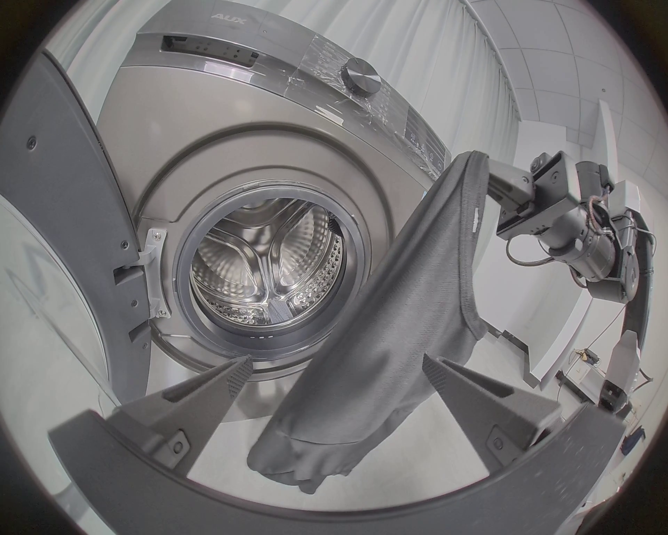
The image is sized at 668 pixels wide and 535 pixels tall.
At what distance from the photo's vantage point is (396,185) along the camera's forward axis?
295mm

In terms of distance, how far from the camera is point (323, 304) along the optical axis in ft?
1.394

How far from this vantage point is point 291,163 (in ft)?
0.689

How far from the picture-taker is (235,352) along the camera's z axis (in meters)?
0.288

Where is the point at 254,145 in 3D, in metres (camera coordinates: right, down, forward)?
(-0.093, -0.143, 0.178)

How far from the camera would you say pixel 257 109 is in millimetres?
153

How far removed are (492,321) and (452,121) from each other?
2244 mm

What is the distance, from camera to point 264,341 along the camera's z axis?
353mm

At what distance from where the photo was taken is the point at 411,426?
527 mm

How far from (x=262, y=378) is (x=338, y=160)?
0.442 m

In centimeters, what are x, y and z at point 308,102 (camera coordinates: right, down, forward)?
(-3.0, -19.9, 17.1)

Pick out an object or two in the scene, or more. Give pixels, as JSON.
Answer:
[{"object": "garment", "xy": [404, 313]}]

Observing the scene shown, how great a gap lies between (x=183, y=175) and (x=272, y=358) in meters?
0.344

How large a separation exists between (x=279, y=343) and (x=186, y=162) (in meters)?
0.353

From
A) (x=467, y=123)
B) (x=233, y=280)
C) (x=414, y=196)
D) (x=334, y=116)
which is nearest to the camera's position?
(x=334, y=116)

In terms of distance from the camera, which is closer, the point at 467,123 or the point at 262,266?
the point at 262,266

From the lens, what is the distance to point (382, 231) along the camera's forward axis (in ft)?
1.101

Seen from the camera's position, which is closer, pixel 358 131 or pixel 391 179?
pixel 358 131
